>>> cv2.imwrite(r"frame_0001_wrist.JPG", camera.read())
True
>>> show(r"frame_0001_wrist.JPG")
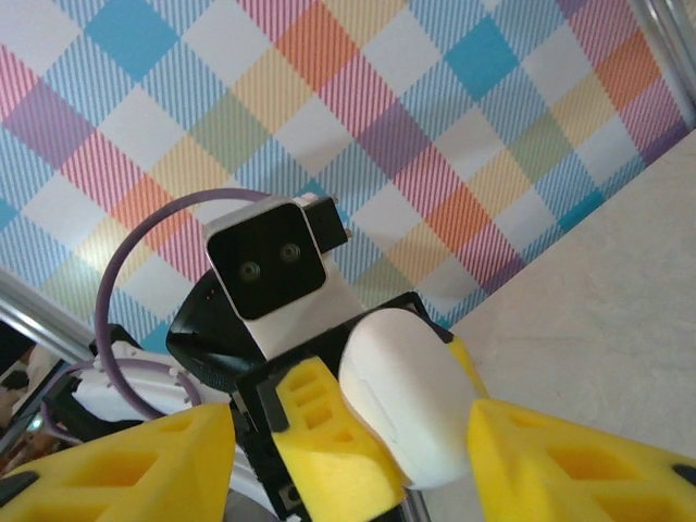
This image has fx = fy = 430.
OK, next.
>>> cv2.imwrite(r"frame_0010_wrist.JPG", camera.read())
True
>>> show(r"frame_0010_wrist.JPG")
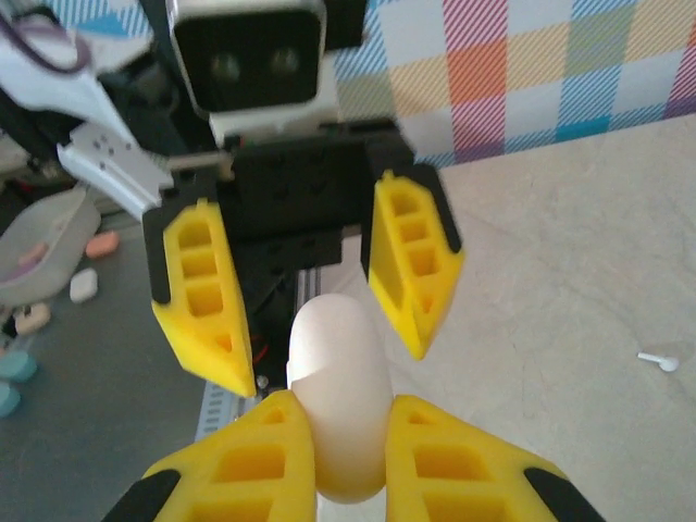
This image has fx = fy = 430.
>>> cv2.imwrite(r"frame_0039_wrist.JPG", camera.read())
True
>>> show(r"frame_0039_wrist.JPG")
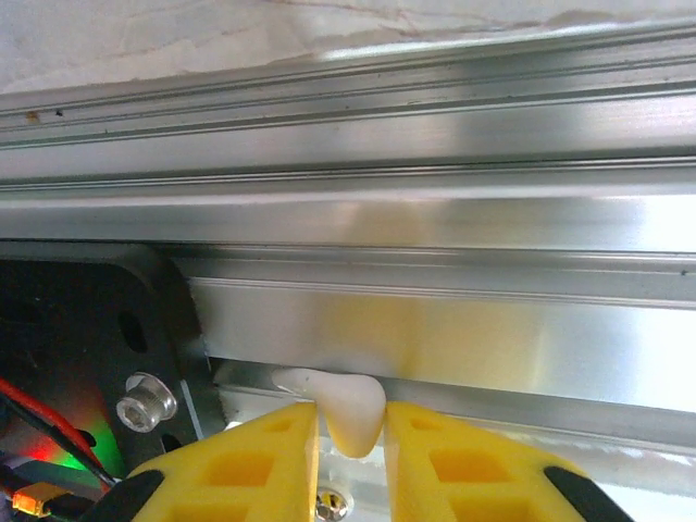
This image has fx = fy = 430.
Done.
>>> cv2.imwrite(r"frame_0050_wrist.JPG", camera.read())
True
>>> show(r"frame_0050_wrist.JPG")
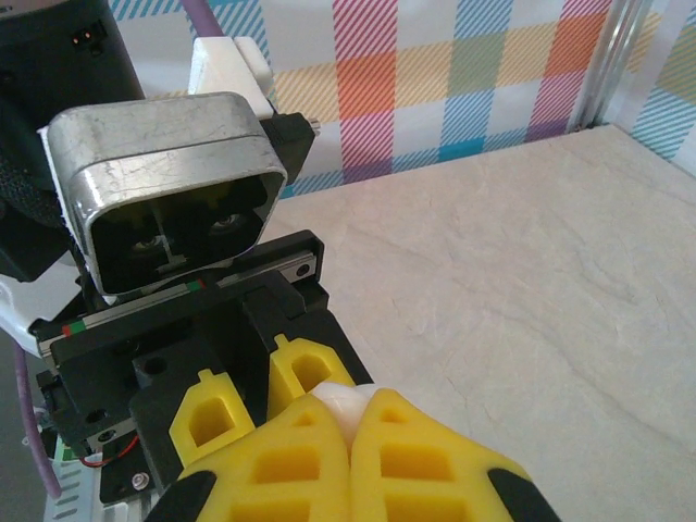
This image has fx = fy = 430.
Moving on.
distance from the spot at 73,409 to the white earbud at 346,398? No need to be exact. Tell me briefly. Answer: Somewhere around 89 mm.
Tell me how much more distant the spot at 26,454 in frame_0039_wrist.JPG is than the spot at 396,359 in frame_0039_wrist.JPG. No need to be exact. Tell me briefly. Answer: Looks like 45 mm.
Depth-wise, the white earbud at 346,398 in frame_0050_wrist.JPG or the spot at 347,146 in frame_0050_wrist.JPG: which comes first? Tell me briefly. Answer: The white earbud at 346,398 in frame_0050_wrist.JPG is closer.
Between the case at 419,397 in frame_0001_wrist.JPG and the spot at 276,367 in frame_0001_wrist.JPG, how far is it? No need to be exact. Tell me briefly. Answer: approx 92 mm
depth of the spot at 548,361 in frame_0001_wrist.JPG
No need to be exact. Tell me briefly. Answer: Around 548 mm.
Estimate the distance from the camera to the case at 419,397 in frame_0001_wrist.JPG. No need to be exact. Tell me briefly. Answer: Somewhere near 97 mm.
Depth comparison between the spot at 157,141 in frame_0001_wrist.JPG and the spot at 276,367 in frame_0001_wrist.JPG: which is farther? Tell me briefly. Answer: The spot at 157,141 in frame_0001_wrist.JPG, it's more distant.
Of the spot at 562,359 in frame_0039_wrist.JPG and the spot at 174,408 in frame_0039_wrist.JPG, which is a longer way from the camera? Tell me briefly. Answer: The spot at 174,408 in frame_0039_wrist.JPG is deeper.
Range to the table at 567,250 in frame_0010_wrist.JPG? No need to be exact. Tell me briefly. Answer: About 542 mm.
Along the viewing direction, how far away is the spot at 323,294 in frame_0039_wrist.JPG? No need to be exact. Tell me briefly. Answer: I'd estimate 84 mm.
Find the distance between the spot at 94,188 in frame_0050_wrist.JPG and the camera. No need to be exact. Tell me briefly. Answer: Looks like 71 mm.
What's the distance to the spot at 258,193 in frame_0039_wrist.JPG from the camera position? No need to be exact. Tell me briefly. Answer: It's roughly 80 mm from the lens.
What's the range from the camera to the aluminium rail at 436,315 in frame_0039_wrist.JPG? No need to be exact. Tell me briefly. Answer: 78 mm.
